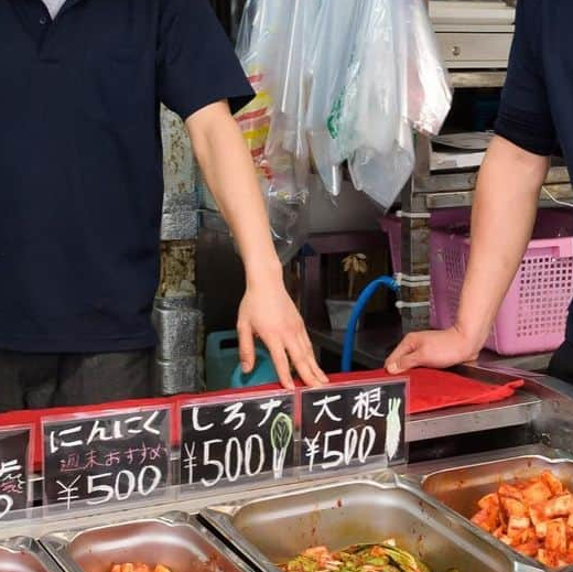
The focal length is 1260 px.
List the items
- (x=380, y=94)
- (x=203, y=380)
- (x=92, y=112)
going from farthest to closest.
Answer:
(x=203, y=380) → (x=380, y=94) → (x=92, y=112)

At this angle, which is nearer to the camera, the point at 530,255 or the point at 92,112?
the point at 92,112

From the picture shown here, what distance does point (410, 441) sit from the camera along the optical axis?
2.09m

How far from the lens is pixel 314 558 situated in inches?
72.3

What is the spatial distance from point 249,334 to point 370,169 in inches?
56.2

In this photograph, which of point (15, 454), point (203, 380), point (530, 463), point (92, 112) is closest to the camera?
point (15, 454)

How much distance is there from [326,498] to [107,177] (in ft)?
3.25

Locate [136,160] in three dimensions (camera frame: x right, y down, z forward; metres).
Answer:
(-0.32, -0.26, 2.65)

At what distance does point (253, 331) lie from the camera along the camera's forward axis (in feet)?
7.34

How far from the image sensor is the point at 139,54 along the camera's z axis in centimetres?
260

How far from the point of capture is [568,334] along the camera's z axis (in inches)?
94.7

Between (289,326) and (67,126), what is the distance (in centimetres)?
73

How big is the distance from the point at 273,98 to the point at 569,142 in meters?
1.63

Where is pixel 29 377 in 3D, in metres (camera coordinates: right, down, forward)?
(-0.54, 0.19, 2.68)

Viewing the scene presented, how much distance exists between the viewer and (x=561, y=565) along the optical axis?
1768 mm

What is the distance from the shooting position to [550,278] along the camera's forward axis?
3.87 metres

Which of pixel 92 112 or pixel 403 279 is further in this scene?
pixel 403 279

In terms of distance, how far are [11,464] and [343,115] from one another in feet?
6.44

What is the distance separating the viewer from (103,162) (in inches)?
103

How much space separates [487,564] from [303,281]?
8.47ft

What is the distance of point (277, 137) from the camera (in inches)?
148

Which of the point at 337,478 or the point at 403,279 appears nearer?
the point at 337,478

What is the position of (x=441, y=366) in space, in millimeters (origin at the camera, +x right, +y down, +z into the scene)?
(283, 146, 2309)
